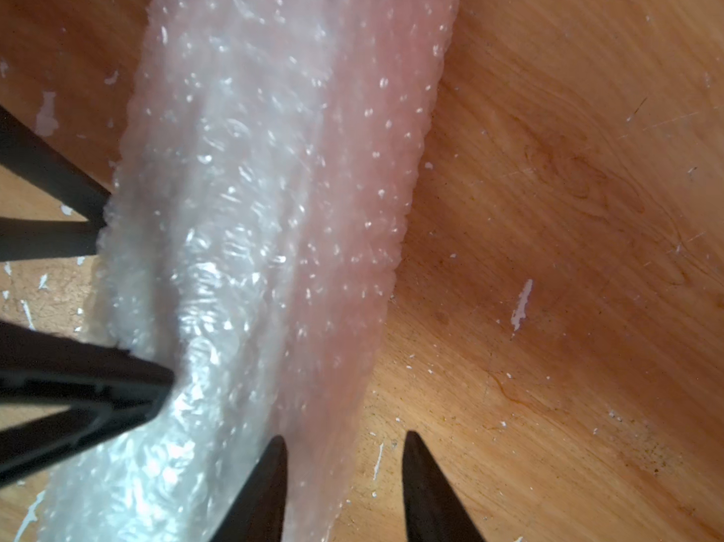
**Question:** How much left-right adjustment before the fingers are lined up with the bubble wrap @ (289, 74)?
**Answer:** Something like 17 mm left.

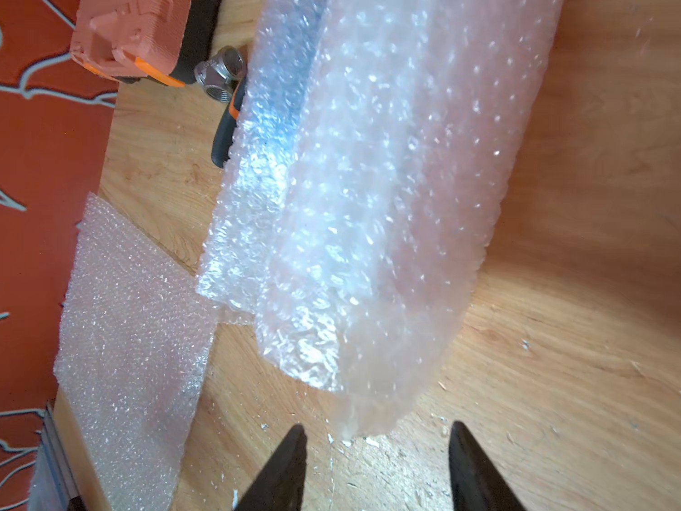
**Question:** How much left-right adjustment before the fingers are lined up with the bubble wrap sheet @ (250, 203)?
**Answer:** Something like 76 mm left.

